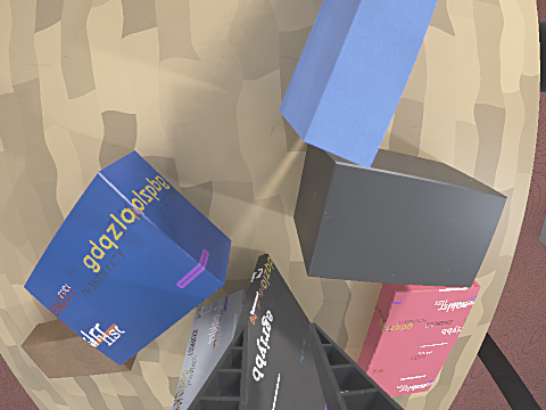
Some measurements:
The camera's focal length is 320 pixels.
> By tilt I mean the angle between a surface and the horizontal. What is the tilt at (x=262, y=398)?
78°
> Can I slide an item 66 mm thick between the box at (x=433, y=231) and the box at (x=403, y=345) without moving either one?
no
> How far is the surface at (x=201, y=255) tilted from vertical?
0°
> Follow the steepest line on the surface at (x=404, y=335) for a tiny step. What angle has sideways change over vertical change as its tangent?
90°
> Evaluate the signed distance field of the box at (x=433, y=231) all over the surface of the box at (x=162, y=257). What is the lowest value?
46 mm
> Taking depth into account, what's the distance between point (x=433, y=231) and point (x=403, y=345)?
143 mm
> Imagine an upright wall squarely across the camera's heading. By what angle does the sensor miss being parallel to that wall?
69°
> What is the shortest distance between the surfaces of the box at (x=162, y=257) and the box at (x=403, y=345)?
122 mm
